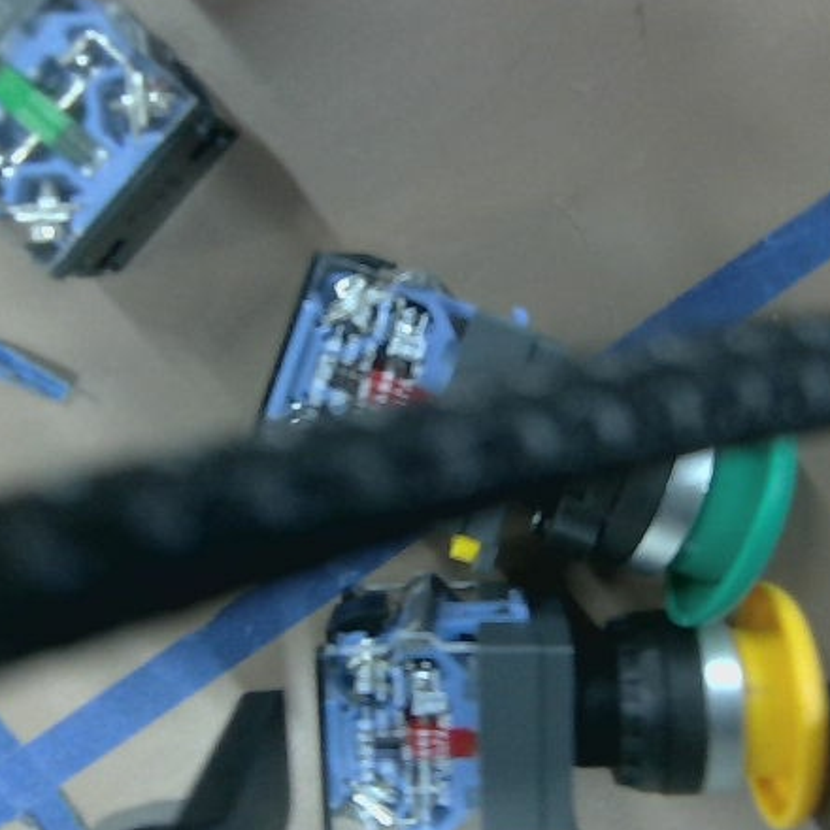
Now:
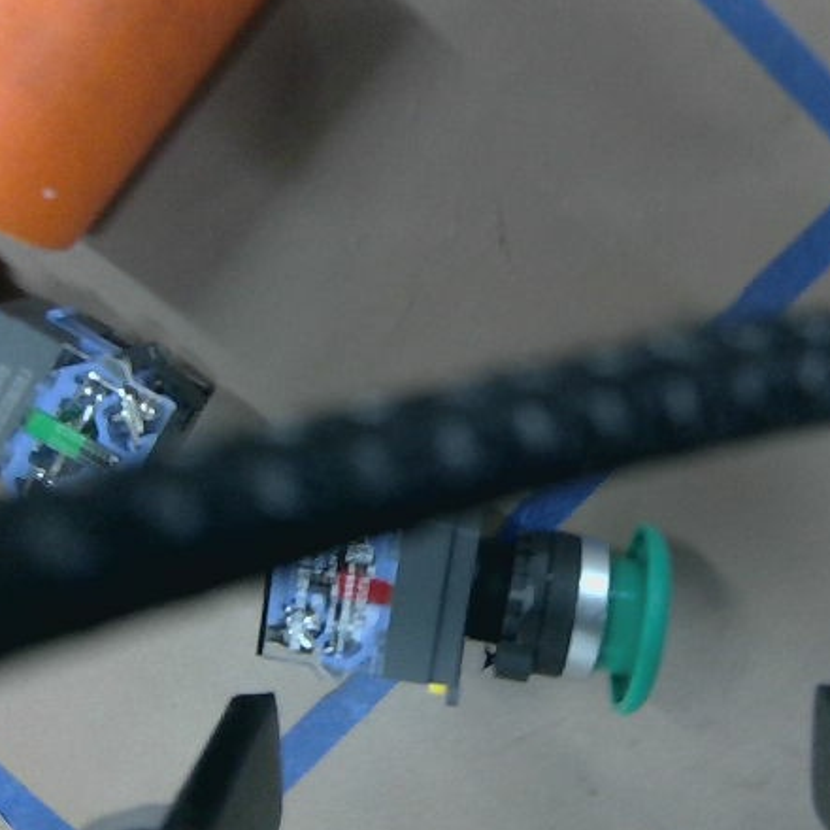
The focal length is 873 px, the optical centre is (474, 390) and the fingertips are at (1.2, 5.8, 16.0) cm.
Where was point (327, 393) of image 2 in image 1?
[387, 167]
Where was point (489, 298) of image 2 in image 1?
[607, 90]
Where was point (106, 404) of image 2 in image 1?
[104, 81]
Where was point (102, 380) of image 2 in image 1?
[105, 42]
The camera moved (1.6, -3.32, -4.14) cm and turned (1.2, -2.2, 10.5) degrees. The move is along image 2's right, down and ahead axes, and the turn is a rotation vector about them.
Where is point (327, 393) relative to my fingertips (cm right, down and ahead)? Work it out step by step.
Same point in image 1: (387, 167)
Lens distortion: small
With the camera's turn undone = (387, 167) rotated by (-1.2, 2.2, -10.5) degrees = (384, 203)
Shift in y = 203 − 393 = -190 px
Pixels from centre = 203 − 390 = -187 px
Depth = (focal length × move down − pixels from centre × move ahead) ÷ shift = (873 × (-3.32) − (-187) × (-4.14)) ÷ (-190) = (-2898.36 − 774.18) ÷ (-190) = -3672.54 ÷ (-190) = 19.3 cm
Right of the camera = (x − centre x) × depth ÷ focal length = (327 − 474) × 19.3 ÷ 873 = -3.2 cm
Down from the camera = (y − centre y) × depth ÷ focal length = (393 − 390) × 19.3 ÷ 873 = 0.1 cm
Offset = (right, down, depth) − fingertips = (-3.2, 0.1, 19.3) − (1.2, 5.8, 16.0) = (-4.4, -5.7, 3.3) cm
If I closed now, would that point be between the fingertips? no
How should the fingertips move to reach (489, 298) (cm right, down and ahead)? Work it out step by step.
Same point in image 1: (607, 90)
Lens distortion: small
With the camera's turn undone = (607, 90) rotated by (-1.2, 2.2, -10.5) degrees = (585, 86)
Shift in y = 86 − 298 = -212 px
Pixels from centre = 86 − 390 = -304 px
Depth = (focal length × move down − pixels from centre × move ahead) ÷ shift = (873 × (-3.32) − (-304) × (-4.14)) ÷ (-212) = (-2898.36 − 1258.56) ÷ (-212) = -4156.92 ÷ (-212) = 19.6 cm
Right of the camera = (x − centre x) × depth ÷ focal length = (489 − 474) × 19.6 ÷ 873 = 0.3 cm
Down from the camera = (y − centre y) × depth ÷ focal length = (298 − 390) × 19.6 ÷ 873 = -2.1 cm
Offset = (right, down, depth) − fingertips = (0.3, -2.1, 19.6) − (1.2, 5.8, 16.0) = (-0.9, -7.9, 3.6) cm
If I closed now, would that point be between the fingertips? no
